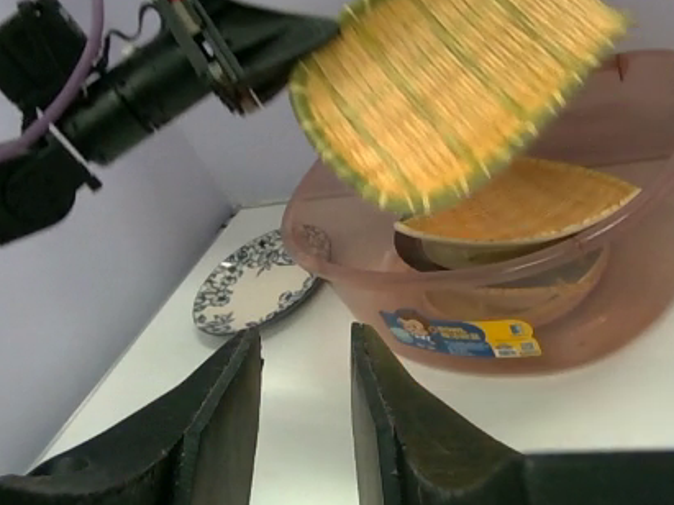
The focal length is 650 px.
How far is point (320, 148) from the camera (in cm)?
43.3
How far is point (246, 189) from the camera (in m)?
1.167
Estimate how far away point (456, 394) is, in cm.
61.2
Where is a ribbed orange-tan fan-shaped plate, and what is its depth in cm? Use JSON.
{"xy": [458, 54], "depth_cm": 43.7}
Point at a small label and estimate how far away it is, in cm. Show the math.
Pixel: (500, 336)
Opposite edges: (389, 328), (538, 342)
Span in the image = sqrt((538 - 389)^2 + (342 - 328)^2) = 150 px
Real span ≈ 13.8 cm
Distance from the camera = focal length * real span / span in the image = 650 * 13.8 / 150 = 59.8 cm
